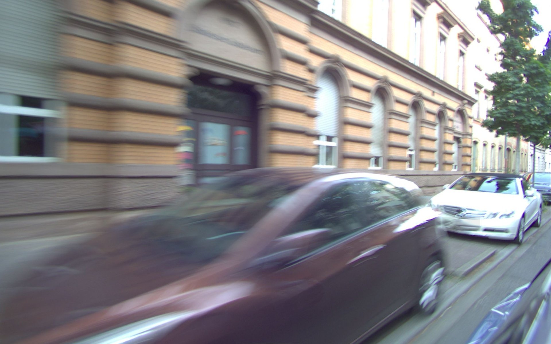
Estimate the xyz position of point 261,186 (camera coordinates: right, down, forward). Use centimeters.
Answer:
(-8, 14, 230)

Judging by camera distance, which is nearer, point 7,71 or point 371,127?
point 7,71

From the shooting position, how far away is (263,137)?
780 cm

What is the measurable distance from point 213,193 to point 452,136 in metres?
18.0

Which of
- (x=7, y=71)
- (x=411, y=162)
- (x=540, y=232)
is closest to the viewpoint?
(x=7, y=71)

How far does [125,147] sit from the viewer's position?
5233 millimetres

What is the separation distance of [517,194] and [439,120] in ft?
36.7

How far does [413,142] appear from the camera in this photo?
1406 cm

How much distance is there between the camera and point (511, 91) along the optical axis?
9.86 metres

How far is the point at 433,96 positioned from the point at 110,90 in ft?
48.4

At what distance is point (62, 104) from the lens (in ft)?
16.0

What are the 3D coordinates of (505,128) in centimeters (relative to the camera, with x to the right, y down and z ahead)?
(834, -137, 1018)

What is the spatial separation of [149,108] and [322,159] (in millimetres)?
6913

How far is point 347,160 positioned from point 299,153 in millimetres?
2733

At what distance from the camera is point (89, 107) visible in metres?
5.03

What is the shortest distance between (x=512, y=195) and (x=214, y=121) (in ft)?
23.1

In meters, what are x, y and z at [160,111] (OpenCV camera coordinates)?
(-2.15, -1.07, 5.54)

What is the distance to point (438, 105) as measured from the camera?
15.1m

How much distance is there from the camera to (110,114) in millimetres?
5270

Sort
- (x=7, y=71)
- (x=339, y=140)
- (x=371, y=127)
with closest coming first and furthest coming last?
(x=7, y=71) → (x=339, y=140) → (x=371, y=127)

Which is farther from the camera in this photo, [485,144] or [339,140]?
[485,144]

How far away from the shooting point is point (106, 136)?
203 inches

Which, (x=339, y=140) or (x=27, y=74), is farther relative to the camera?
(x=339, y=140)
